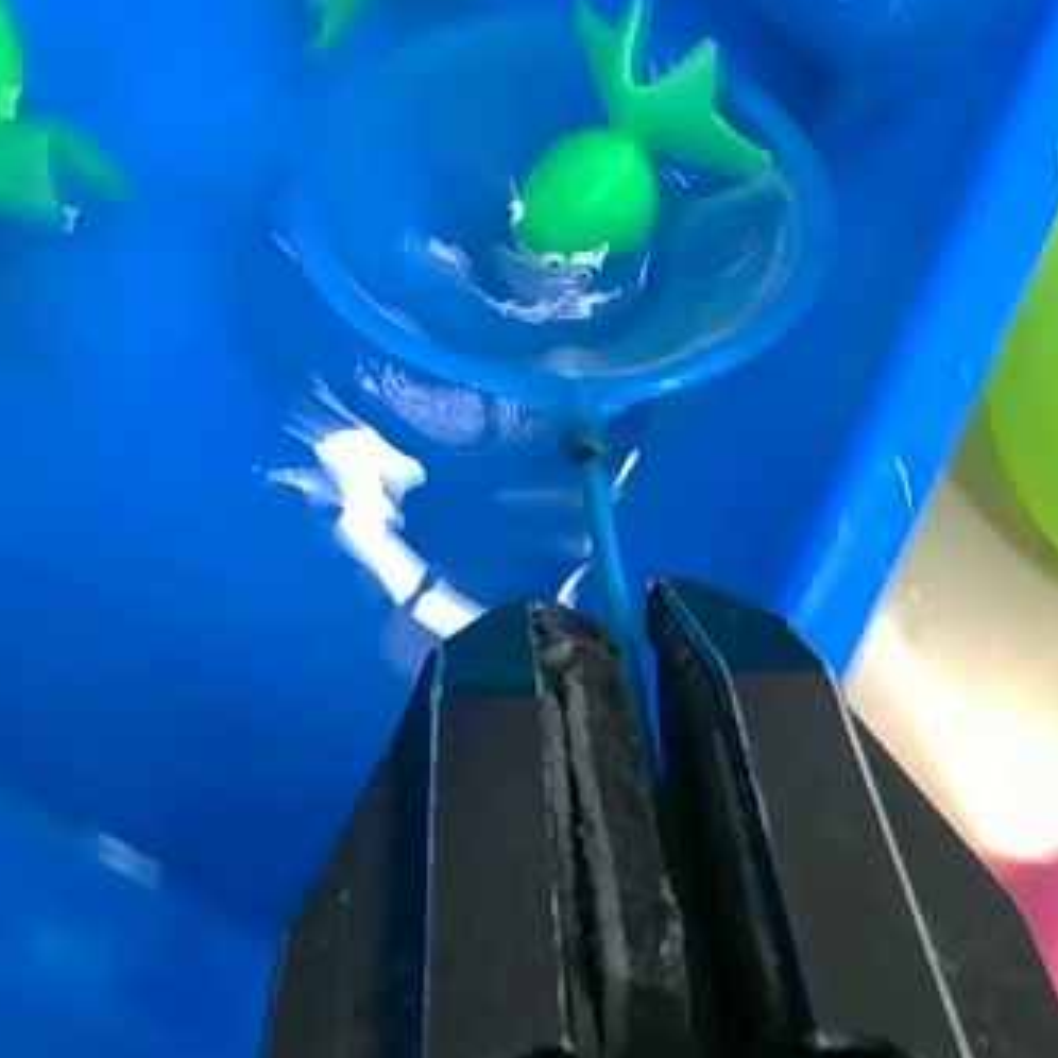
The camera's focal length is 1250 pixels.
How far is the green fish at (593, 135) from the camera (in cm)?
17.7
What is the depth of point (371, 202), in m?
0.177
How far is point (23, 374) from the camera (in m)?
0.165
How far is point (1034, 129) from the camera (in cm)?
14.4
